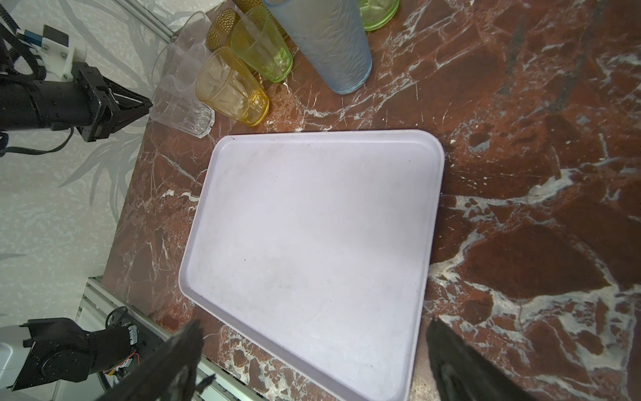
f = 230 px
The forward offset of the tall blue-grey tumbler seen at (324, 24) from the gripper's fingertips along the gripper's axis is 20.9 cm.
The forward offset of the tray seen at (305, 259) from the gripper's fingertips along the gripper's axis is 16.7 cm.
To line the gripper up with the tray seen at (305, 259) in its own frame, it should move 0.5 cm to the left and 10.5 cm down.
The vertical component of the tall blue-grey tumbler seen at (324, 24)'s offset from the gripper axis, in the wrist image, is 13.4 cm up.
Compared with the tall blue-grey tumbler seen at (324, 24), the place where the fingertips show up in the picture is lower.
